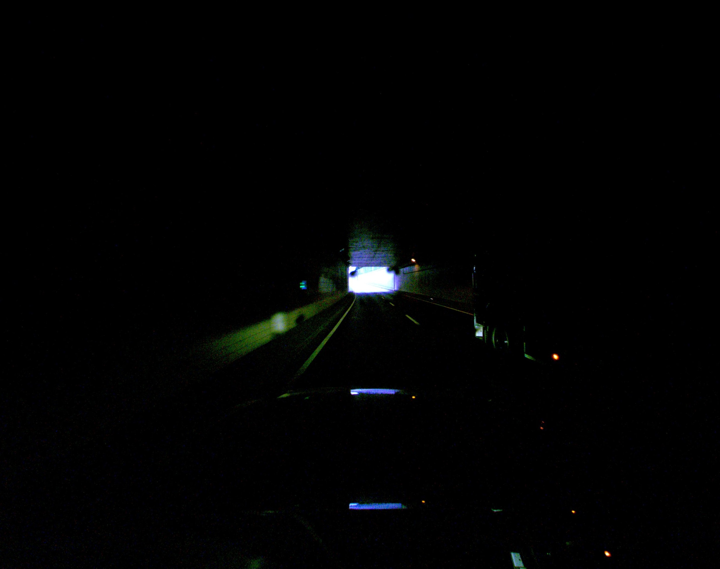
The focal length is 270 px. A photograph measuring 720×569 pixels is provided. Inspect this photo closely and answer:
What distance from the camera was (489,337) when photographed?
17.0 feet

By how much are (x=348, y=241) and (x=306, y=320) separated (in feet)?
33.8

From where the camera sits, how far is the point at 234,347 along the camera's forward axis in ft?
16.3

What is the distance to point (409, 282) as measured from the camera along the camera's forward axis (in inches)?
1510

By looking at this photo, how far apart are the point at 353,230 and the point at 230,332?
12.0m

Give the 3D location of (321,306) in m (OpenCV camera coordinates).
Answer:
(-2.30, 1.24, 14.23)

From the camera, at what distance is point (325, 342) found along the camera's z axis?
23.8 ft

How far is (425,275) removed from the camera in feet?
96.3

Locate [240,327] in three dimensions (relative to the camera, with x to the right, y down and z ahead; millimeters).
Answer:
(-2432, 864, 5283)

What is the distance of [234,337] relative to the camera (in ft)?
16.2

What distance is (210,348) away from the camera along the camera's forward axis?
4.15 metres

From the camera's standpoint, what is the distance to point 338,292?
74.3ft

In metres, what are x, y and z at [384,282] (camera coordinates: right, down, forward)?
(5.01, -0.09, 68.32)

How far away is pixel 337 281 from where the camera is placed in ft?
72.1
